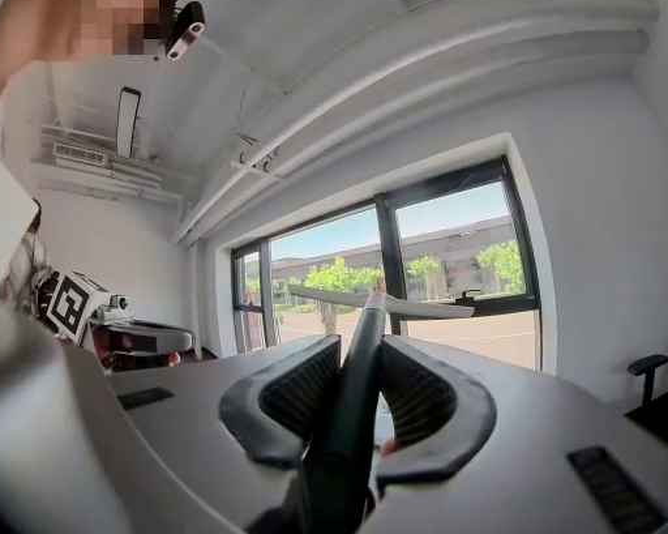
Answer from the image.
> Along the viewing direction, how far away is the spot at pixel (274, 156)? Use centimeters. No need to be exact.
Its depth is about 128cm.
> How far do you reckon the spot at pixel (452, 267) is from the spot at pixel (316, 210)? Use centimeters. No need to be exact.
About 118cm, straight-line.
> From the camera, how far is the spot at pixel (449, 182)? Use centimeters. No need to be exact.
Estimated at 106cm.
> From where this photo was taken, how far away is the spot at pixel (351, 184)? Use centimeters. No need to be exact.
Roughly 124cm from the viewpoint.
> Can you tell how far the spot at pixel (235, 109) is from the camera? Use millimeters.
Depth: 1799mm.
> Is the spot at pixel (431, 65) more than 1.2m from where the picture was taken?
no
